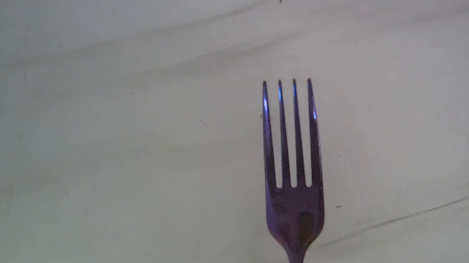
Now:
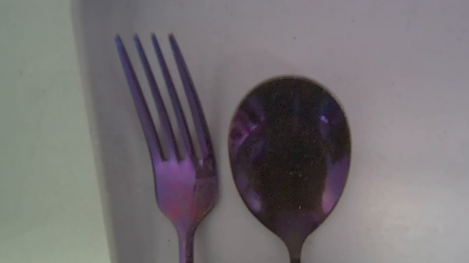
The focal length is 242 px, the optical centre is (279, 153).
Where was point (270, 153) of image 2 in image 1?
out of view
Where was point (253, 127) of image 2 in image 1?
out of view
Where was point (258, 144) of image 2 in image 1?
out of view
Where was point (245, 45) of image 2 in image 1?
out of view
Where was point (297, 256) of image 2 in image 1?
moved
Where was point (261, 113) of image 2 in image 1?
out of view
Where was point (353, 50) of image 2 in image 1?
out of view
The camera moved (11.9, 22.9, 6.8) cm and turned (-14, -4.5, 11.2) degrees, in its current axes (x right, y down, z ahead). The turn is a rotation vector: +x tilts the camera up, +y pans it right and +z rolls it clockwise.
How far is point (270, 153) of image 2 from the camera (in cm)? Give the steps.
Match in image 1: out of view, so can't triangulate
Depth by eye ≈ 8.5 cm
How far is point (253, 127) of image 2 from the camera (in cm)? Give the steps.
Match in image 1: out of view, so can't triangulate
Depth by eye ≈ 8.4 cm
